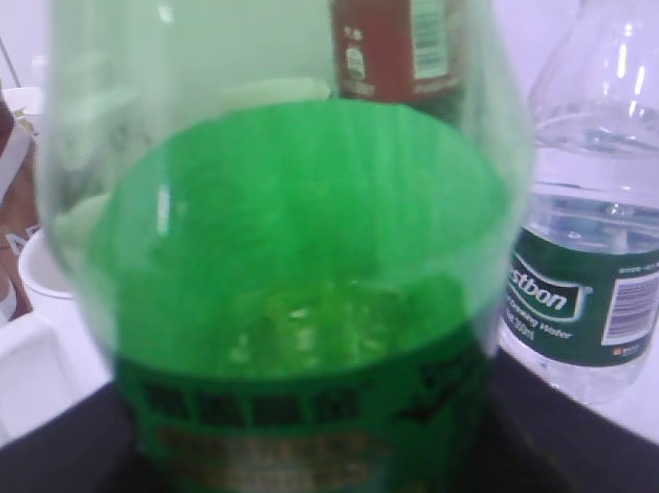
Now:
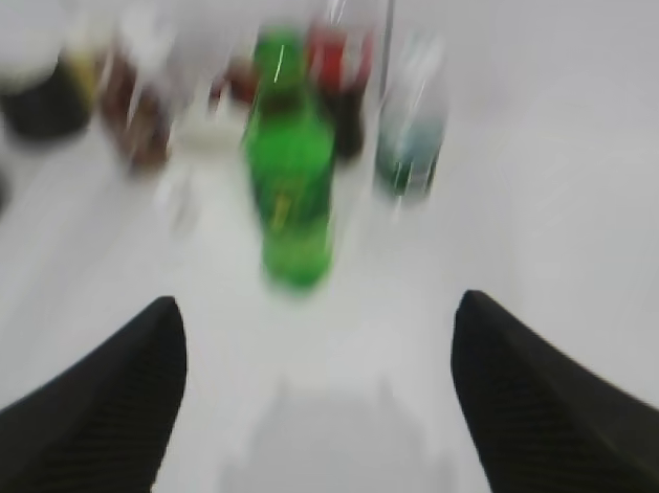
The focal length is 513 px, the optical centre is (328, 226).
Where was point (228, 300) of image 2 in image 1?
out of view
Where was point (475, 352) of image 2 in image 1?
on the gripper
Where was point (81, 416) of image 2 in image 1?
on the gripper
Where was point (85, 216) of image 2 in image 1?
out of view
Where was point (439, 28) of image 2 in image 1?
out of view
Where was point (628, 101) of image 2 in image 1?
out of view
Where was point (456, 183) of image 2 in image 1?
out of view
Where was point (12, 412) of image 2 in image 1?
on the gripper
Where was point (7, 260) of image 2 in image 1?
out of view
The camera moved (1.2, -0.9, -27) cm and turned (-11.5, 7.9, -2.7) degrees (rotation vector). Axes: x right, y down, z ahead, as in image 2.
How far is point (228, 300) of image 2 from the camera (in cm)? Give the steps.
Same point in image 1: out of view, so can't triangulate
Estimated depth: about 45.6 cm
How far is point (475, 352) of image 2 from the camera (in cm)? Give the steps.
Same point in image 1: it moves with the camera, so can't triangulate
Estimated depth: about 10.6 cm
